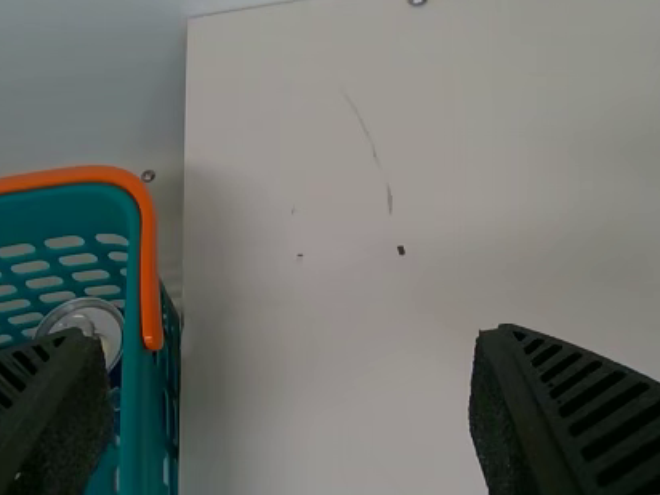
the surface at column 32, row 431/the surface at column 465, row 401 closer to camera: The surface at column 32, row 431.
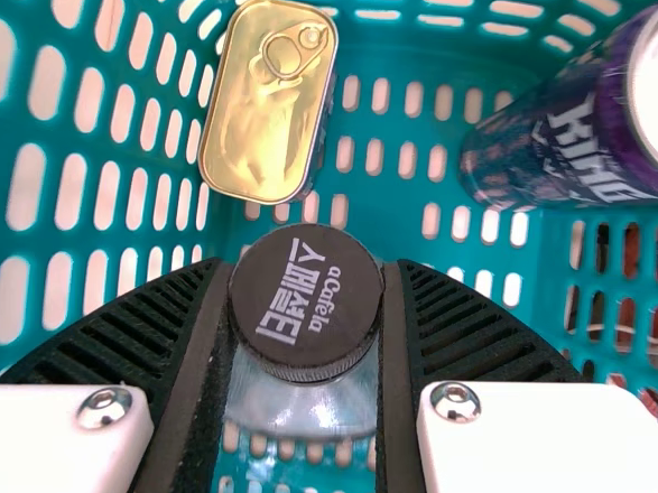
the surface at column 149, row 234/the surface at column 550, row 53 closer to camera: The surface at column 149, row 234.
